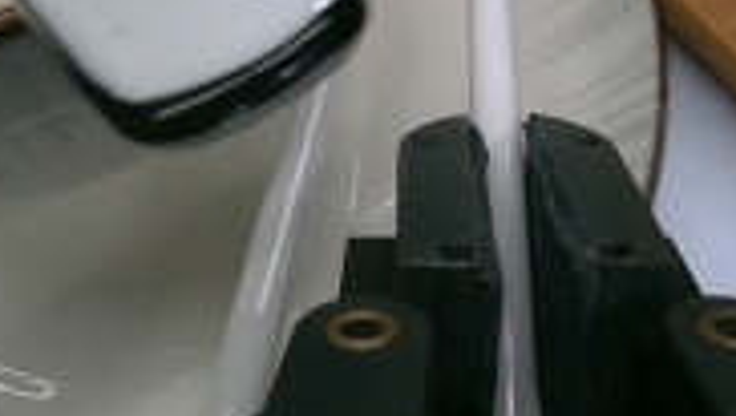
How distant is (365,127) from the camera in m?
0.14

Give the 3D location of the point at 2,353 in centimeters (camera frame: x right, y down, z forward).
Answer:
(-5.3, 2.1, 13.1)

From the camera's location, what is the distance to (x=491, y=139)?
10.8cm

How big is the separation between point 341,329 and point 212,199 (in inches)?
2.79

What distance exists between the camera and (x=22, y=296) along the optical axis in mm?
135

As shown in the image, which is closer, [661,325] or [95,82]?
[95,82]

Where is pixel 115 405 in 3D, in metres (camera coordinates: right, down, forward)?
(-0.035, 0.028, 0.128)

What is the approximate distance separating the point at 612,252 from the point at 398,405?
0.03 m

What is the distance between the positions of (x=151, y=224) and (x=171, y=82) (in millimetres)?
92

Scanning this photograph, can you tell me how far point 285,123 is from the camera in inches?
5.67

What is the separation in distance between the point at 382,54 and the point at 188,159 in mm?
37

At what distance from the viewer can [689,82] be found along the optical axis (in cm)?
15.3

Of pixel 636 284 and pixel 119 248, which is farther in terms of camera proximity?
pixel 119 248

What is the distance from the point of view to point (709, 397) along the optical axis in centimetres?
6.3

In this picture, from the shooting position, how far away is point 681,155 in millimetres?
148

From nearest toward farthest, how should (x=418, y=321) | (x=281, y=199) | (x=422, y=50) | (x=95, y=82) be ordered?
(x=95, y=82) < (x=418, y=321) < (x=281, y=199) < (x=422, y=50)

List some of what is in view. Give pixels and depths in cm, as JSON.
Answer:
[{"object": "white spoon", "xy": [159, 10], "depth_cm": 5.4}, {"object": "plate", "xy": [584, 2], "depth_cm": 13.4}]

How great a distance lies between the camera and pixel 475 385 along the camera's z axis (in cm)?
7.9
